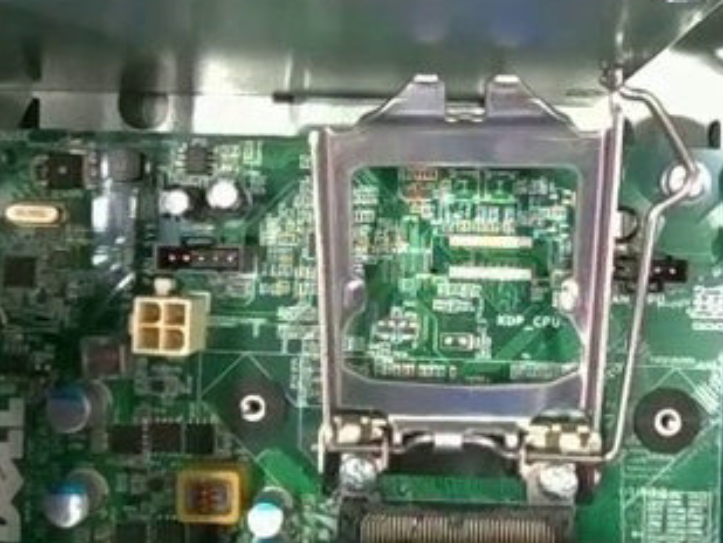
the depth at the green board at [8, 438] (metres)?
0.175 metres
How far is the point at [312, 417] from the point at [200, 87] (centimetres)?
6.4 centimetres
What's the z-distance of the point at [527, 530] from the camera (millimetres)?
160 millimetres
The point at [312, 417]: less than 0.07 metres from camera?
no
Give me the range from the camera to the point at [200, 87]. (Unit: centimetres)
17.1 centimetres
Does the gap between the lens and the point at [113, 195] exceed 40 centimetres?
no
